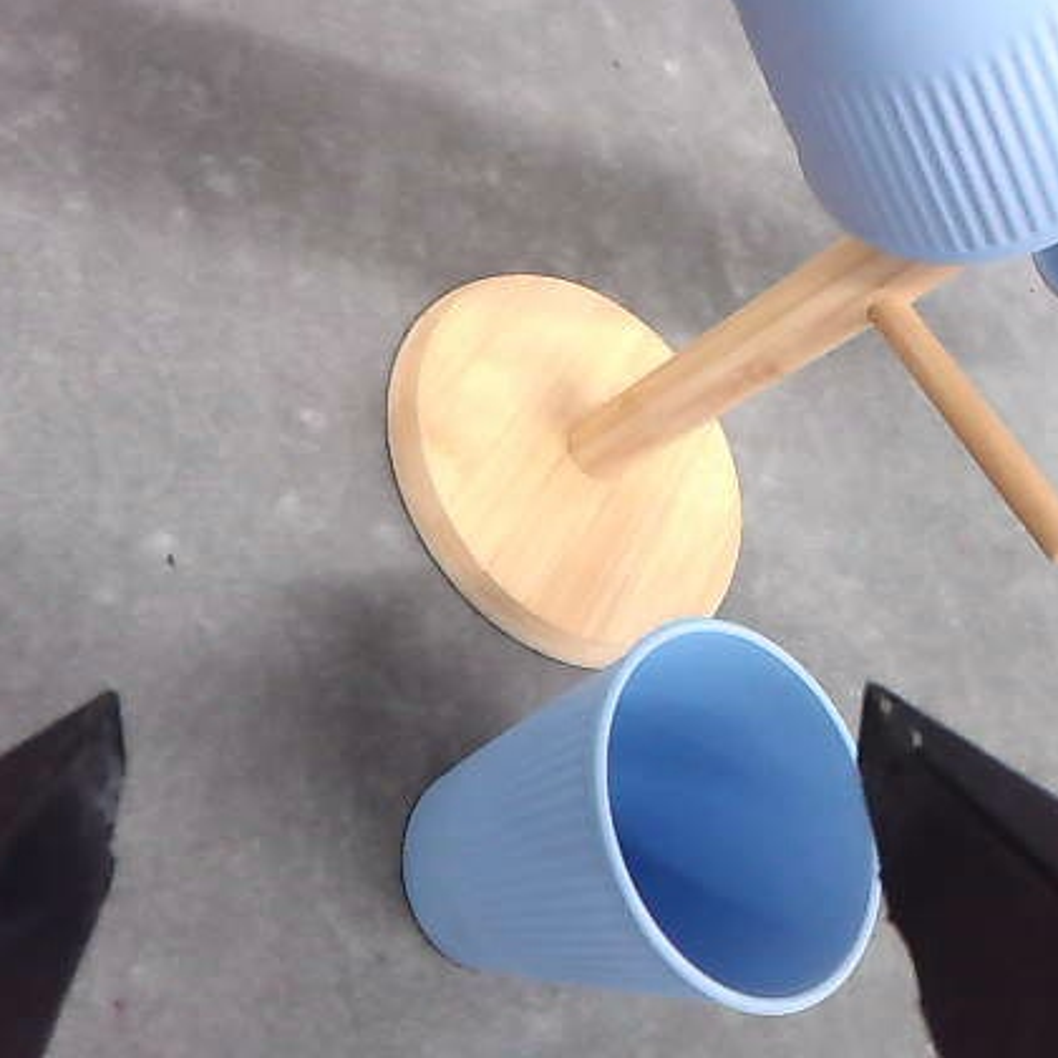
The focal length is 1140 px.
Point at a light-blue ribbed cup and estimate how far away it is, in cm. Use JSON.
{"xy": [658, 837], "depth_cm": 32.4}
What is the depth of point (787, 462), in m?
0.493
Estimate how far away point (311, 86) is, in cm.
43.1
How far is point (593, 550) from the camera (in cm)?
39.3
